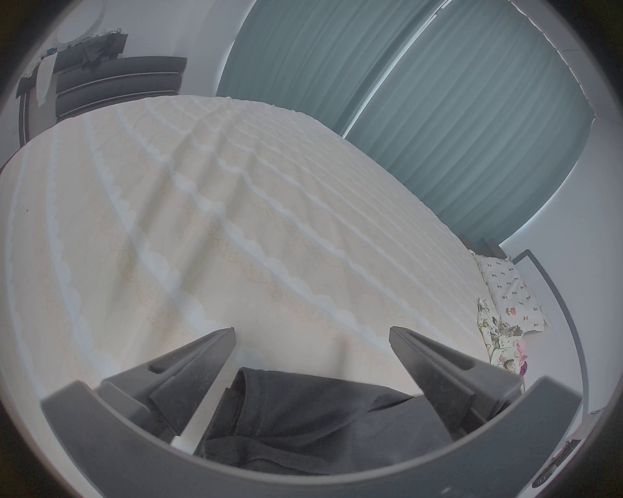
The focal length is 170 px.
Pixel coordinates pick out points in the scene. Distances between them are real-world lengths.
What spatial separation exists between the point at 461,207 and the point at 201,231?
1.78 metres

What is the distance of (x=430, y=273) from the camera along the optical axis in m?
0.34

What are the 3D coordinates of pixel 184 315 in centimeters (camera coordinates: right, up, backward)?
(-8.6, -4.5, -9.4)

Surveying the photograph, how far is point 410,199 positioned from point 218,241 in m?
0.89

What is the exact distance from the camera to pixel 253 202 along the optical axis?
194 mm

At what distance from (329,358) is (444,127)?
1.60 metres

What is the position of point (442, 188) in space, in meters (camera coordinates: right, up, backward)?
(1.101, 0.506, -1.134)

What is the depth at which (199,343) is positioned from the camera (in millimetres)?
65

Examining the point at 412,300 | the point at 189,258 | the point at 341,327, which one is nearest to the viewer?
the point at 189,258

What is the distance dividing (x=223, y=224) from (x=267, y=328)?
10.6 cm

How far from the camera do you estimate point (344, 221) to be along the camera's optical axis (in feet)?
0.90

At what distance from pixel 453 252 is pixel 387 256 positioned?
0.63 meters

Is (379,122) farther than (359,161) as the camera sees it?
Yes

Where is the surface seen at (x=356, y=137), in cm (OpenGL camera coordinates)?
(37.3, 90.5, -118.3)

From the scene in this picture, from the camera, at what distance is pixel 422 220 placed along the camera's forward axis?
62.9 centimetres

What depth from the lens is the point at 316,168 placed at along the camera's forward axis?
365mm

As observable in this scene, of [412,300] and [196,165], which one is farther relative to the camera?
[412,300]

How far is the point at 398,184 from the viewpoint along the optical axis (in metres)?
0.86

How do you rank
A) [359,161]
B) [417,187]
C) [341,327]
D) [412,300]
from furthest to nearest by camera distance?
[417,187], [359,161], [412,300], [341,327]

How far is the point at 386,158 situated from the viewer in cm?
118.7

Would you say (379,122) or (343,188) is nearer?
(343,188)

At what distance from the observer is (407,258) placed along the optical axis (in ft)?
1.03

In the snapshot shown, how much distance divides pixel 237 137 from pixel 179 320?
0.34 metres
